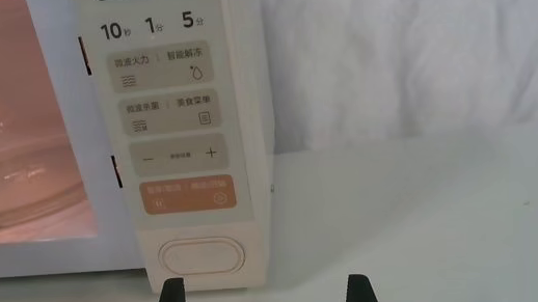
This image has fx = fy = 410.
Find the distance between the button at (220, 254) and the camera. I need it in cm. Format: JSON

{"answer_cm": 26.6}

